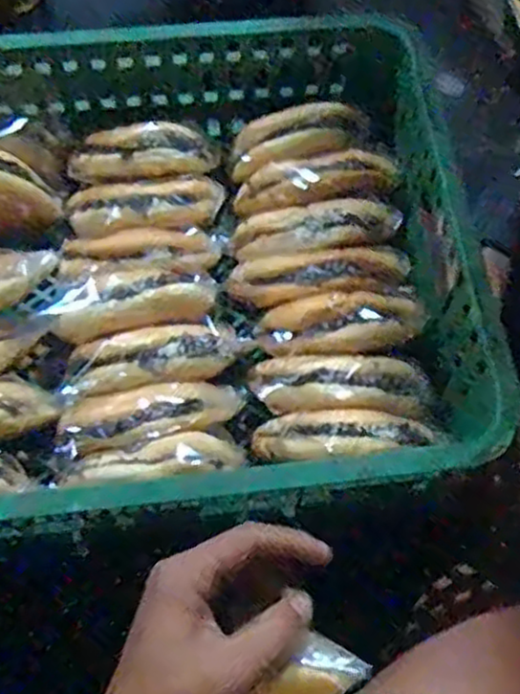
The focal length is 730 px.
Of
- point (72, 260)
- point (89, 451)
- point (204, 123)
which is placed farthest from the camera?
point (204, 123)

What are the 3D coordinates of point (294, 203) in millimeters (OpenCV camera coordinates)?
(31, -129, 654)

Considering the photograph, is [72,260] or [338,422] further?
[72,260]

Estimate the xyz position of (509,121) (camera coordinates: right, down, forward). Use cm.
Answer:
(37.8, -34.3, 108.7)

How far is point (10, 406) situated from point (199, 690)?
12.13 inches

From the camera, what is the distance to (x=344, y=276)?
61.3 centimetres

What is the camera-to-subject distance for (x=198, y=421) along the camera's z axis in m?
0.557

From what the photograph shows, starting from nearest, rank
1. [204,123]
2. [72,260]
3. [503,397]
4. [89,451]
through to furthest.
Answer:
1. [503,397]
2. [89,451]
3. [72,260]
4. [204,123]

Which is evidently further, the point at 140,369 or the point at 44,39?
the point at 44,39

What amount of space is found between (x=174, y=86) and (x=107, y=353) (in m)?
0.284

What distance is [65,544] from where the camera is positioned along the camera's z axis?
570mm

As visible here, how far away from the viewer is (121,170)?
26.24 inches

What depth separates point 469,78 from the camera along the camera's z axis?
3.681 ft

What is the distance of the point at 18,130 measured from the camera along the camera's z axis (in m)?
0.693

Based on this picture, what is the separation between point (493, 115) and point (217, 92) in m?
0.574

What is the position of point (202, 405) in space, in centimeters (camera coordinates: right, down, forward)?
(-4.4, 4.4, 55.9)

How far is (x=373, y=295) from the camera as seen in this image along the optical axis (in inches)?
23.63

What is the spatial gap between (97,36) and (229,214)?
0.196 meters

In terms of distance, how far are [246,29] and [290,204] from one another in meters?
0.169

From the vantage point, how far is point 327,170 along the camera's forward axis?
2.161ft

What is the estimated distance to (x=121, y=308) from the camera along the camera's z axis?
1.977 ft

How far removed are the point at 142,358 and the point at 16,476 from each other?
12.6 cm

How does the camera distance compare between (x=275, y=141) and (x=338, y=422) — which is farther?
(x=275, y=141)
